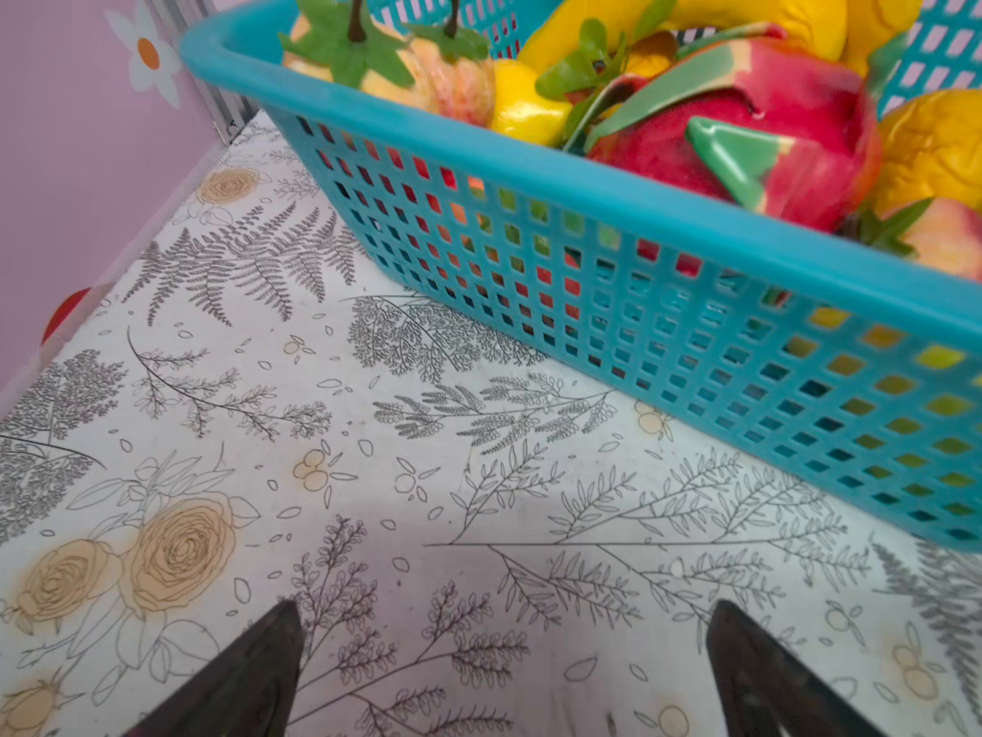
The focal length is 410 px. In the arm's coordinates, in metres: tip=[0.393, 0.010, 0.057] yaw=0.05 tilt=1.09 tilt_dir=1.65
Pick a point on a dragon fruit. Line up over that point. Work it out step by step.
Dragon fruit: pixel (751, 126)
Where the gripper would land: (512, 649)
Gap right in the image ~ 0.091 m
Gap up in the image ~ 0.140 m
Image right, in the arm's axes = (cos(yaw), sin(yaw)) = (cos(0.05), sin(0.05)) = (0.999, 0.050)
Image up, in the arm's axes = (-sin(yaw), cos(yaw)) = (-0.050, 0.999)
Move = gap right * image right + gap up * image up = 0.091 * (0.999, 0.050) + 0.140 * (-0.050, 0.999) = (0.084, 0.144) m
Target = tip + move = (0.393, 0.010) + (0.084, 0.144) = (0.477, 0.154) m
Distance to move = sqrt(0.084**2 + 0.144**2) = 0.167 m
Lined up before moving (within 0.02 m)? 0.167 >= 0.02, so no
